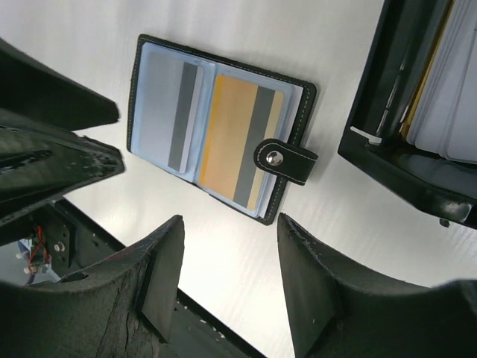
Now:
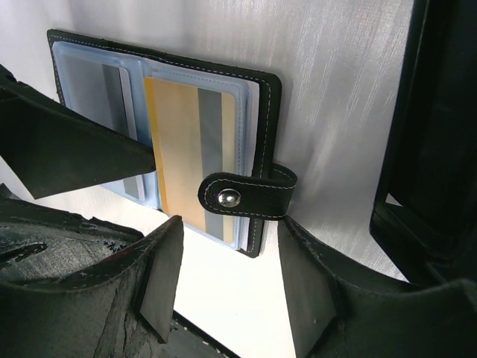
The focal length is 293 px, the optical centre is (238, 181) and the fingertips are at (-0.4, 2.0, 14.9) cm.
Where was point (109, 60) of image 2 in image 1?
[191, 60]
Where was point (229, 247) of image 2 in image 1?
[249, 215]
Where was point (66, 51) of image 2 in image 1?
[155, 49]
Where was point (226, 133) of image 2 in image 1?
[271, 120]
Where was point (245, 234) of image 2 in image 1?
[266, 202]
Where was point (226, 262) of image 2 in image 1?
[242, 230]
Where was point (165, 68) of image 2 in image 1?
[235, 70]
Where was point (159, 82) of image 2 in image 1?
[229, 79]
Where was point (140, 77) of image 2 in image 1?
[211, 75]
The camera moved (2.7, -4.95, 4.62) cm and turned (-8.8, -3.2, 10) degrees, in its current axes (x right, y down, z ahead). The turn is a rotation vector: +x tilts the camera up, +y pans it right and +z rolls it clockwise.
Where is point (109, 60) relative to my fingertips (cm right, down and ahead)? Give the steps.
Match in image 1: (191, 60)
Lens distortion: small
Corrected for the turn = (191, 60) rotated by (8.8, 3.2, -10) degrees = (179, 15)
Parallax in x = 179 − 109 = 70 px
Pixels from centre = 179 − 238 = -59 px
Depth = (focal length × move right − pixels from centre × move ahead) ÷ parallax = (293 × 2.7 − (-59) × 4.62) ÷ 70 = (791.1 − (-272.58)) ÷ 70 = 1063.68 ÷ 70 = 15.2 cm
Right of the camera = (x − centre x) × depth ÷ focal length = (109 − 238) × 15.2 ÷ 293 = -6.7 cm
Down from the camera = (y − centre y) × depth ÷ focal length = (60 − 181) × 15.2 ÷ 293 = -6.3 cm
From the fingertips = (right, down, depth) − fingertips = (-6.7, -6.3, 15.2) − (-0.4, 2.0, 14.9) = (-6.3, -8.3, 0.3) cm
Between the fingers? no
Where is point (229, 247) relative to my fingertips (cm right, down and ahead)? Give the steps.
Match in image 1: (249, 215)
Lens distortion: small
Corrected for the turn = (249, 215) rotated by (8.8, 3.2, -10) degrees = (267, 166)
Parallax in y = 166 − 247 = -81 px
Pixels from centre = 166 − 181 = -15 px
Depth = (focal length × move down − pixels from centre × move ahead) ÷ parallax = (293 × (-4.95) − (-15) × 4.62) ÷ (-81) = (-1450.35 − (-69.3)) ÷ (-81) = -1381.05 ÷ (-81) = 17.1 cm
Right of the camera = (x − centre x) × depth ÷ focal length = (229 − 238) × 17.1 ÷ 293 = -0.5 cm
Down from the camera = (y − centre y) × depth ÷ focal length = (247 − 181) × 17.1 ÷ 293 = 3.9 cm
From the fingertips = (right, down, depth) − fingertips = (-0.5, 3.9, 17.1) − (-0.4, 2.0, 14.9) = (-0.1, 1.9, 2.2) cm
Between the fingers? no
